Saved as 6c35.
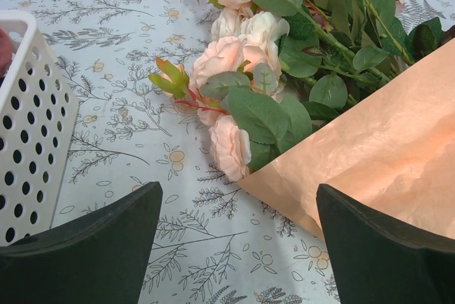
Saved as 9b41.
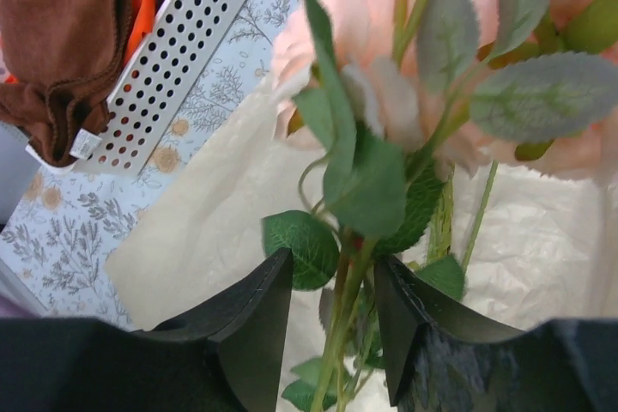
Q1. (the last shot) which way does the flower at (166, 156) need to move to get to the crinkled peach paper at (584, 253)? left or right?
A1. right

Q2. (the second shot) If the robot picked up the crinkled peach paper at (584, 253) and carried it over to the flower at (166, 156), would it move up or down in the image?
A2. up

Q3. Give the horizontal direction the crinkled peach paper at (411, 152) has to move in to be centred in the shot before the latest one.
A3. left

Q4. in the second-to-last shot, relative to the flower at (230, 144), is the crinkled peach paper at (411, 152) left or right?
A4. right

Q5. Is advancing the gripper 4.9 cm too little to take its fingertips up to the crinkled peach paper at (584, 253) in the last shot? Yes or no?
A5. Yes

